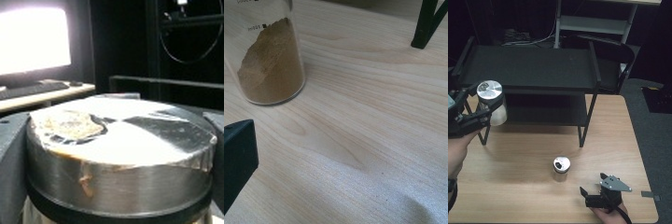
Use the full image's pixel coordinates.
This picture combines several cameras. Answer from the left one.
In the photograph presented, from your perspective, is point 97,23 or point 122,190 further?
point 97,23

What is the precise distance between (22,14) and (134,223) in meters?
2.302

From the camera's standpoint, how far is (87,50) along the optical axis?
258.7cm

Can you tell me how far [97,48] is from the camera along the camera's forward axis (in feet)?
6.011

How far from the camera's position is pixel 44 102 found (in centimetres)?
180.8

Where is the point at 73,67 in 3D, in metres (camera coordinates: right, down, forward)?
(-0.325, -0.367, 2.531)

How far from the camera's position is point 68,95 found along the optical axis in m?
1.819

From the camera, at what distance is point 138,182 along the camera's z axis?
7.4 centimetres

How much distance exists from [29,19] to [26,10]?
61 millimetres

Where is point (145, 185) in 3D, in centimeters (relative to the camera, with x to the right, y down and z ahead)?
(0.8, 1.7, 7.4)

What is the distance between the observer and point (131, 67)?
167.5cm

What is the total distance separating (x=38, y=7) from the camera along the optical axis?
240.4 centimetres

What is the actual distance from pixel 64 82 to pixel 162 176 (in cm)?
212.9

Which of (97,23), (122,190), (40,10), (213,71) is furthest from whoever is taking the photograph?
(40,10)

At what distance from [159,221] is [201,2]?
1541 millimetres

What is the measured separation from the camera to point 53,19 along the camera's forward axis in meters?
2.233
